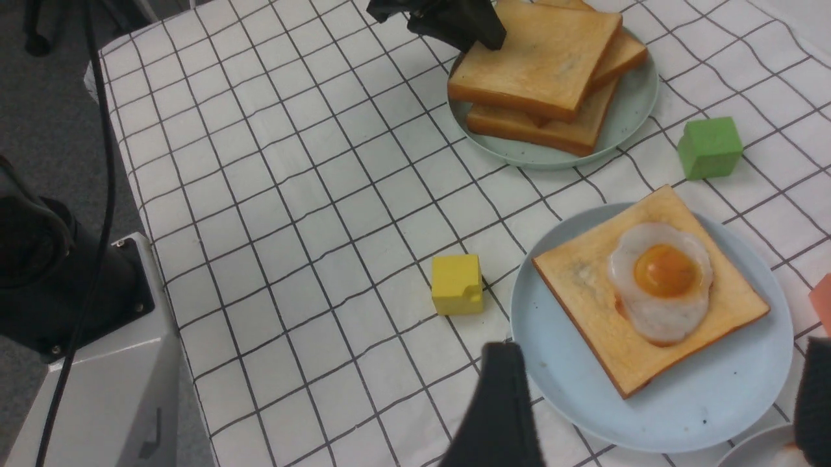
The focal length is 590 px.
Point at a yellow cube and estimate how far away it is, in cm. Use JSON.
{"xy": [457, 274], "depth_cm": 43.9}
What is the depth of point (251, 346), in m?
0.47
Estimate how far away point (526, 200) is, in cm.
50.1
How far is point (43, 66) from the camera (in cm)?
183.1
